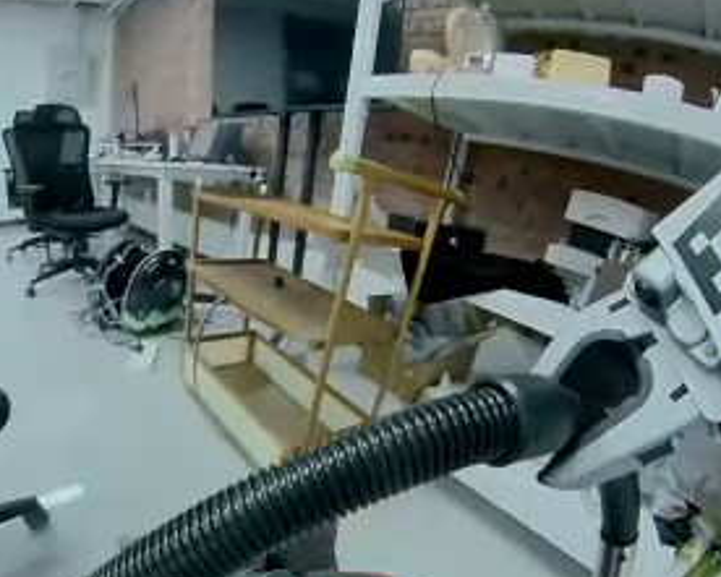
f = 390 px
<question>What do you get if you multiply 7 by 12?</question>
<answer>84</answer>
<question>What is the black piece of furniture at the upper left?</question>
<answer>It is an office chair with armrests and a headrest.</answer>
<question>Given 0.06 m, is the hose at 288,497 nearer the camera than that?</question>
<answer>no</answer>
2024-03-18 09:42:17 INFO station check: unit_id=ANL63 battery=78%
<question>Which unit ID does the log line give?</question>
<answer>The unit ID is ANL63.</answer>
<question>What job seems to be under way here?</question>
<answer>No clear task can be made out; the device is just facing a room with a cart and shelves.</answer>
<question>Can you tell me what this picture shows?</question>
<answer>It shows a workshop or office-like room with a three-tier wooden cart in the middle, white shelving on the right, an office chair on the left, and a gripper-like device with a black corrugated tube in the foreground.</answer>
